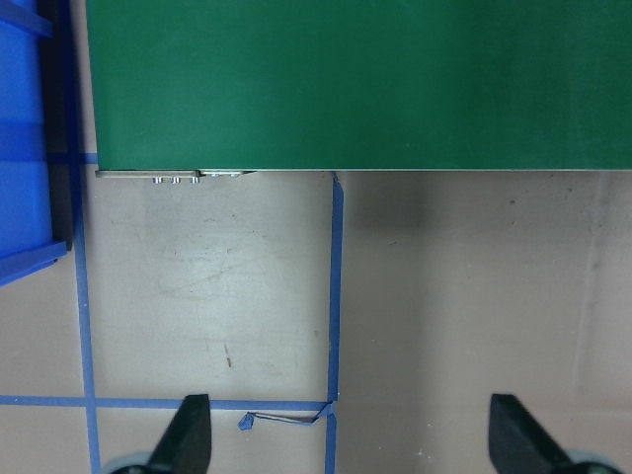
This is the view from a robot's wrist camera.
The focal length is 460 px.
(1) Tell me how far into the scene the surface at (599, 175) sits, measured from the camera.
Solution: 41.8 centimetres.
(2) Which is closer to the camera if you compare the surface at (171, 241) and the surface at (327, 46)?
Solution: The closer one is the surface at (327, 46).
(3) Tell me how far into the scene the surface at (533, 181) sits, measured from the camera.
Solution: I'd estimate 41.9 centimetres.
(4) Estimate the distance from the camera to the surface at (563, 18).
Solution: That's 33.4 centimetres.
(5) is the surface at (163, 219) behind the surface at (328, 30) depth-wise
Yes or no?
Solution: yes
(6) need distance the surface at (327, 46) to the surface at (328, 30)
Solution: Roughly 1.2 centimetres in a straight line.
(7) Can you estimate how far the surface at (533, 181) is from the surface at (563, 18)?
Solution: Just about 13.9 centimetres.
